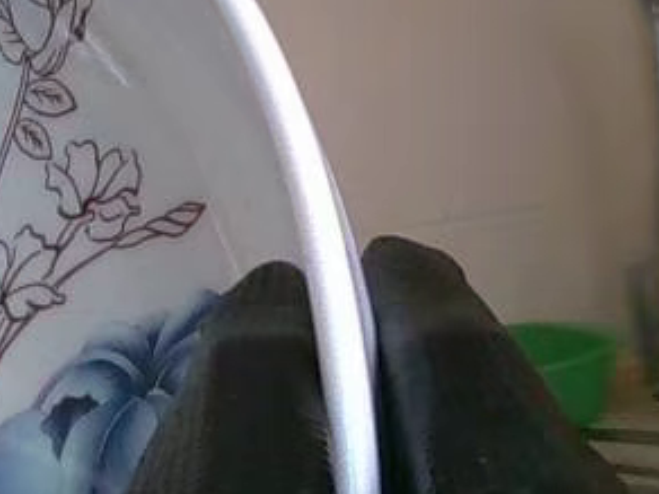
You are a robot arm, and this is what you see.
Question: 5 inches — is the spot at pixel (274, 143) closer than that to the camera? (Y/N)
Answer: Y

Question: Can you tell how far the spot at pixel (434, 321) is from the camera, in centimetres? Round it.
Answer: ~8 centimetres

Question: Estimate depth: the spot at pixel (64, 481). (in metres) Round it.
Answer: ~0.13 metres

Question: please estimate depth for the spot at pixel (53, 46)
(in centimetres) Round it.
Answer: ~15 centimetres

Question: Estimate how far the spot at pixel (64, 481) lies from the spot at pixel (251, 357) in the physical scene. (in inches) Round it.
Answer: ~3 inches

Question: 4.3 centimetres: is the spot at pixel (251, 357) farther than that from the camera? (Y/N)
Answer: Y

